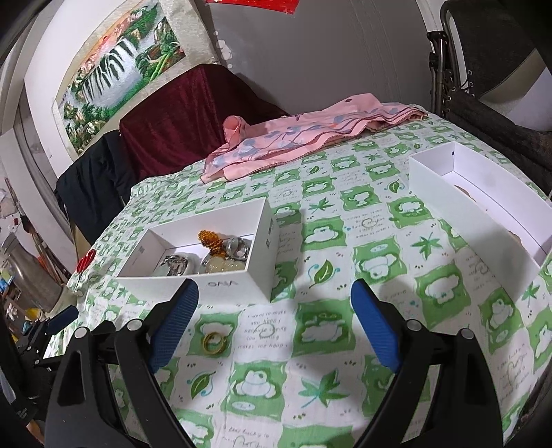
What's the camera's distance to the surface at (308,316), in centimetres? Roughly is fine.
15 centimeters

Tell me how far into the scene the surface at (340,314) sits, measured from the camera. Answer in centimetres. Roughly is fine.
14 centimeters

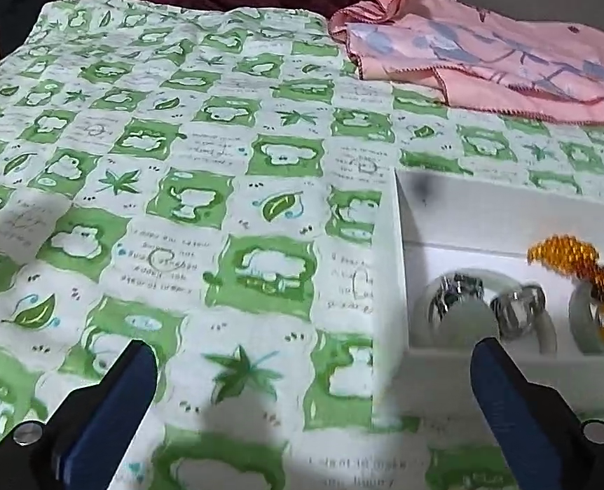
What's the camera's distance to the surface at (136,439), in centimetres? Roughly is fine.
13 centimeters

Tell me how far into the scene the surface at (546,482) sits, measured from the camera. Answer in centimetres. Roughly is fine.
6 centimeters

